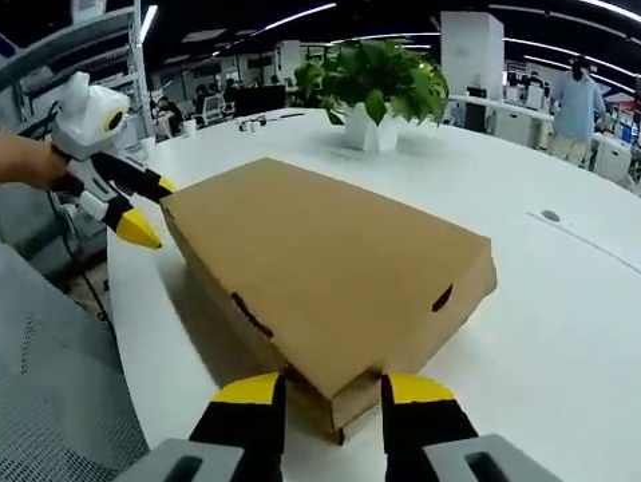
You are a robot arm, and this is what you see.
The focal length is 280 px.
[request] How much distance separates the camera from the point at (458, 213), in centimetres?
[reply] Approximately 39.0 cm.
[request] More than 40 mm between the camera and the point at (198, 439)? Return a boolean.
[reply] true
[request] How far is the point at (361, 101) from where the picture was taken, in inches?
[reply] Looks like 23.1 in.
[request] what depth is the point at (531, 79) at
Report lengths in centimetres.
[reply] Approximately 342.8 cm.
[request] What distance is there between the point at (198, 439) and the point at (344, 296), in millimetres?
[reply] Best guess: 95 mm.
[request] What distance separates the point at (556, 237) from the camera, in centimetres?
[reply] Depth: 31.7 cm.
